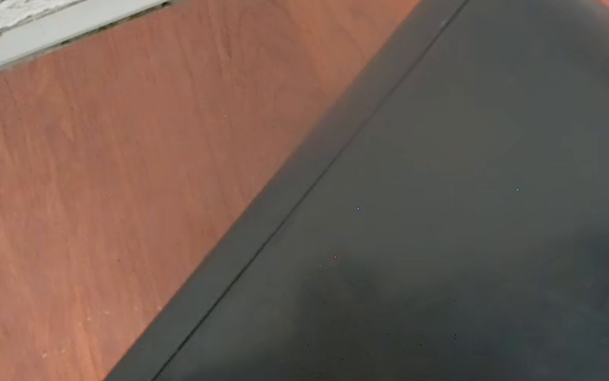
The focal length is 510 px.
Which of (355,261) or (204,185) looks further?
(204,185)

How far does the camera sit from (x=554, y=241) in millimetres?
111

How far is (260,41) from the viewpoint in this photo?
12.85 inches

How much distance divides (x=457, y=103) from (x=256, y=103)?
210 mm

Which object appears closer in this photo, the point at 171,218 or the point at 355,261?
the point at 355,261

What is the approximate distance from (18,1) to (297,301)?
33.6 cm

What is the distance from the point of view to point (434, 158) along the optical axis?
11.8 cm

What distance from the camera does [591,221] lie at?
0.112 metres

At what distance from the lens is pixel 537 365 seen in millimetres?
103

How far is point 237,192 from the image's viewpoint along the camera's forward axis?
309 millimetres

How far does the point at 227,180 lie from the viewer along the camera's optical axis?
31.1cm

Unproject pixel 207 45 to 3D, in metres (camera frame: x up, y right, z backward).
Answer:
(0.086, -0.061, -0.331)

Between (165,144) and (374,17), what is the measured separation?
0.150 m

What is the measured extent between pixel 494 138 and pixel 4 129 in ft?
1.040

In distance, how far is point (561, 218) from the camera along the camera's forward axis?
11.3cm

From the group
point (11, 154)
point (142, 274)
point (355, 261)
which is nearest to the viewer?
point (355, 261)

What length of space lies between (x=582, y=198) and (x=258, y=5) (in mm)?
262

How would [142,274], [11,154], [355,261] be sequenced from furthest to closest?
[11,154] → [142,274] → [355,261]

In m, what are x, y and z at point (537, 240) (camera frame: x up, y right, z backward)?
(-0.010, 0.051, -0.111)

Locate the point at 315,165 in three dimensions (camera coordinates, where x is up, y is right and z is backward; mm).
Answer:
(5, 3, -118)

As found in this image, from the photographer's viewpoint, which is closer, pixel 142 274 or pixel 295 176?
pixel 295 176

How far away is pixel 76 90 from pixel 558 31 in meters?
0.294

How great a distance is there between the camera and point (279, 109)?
0.317 m
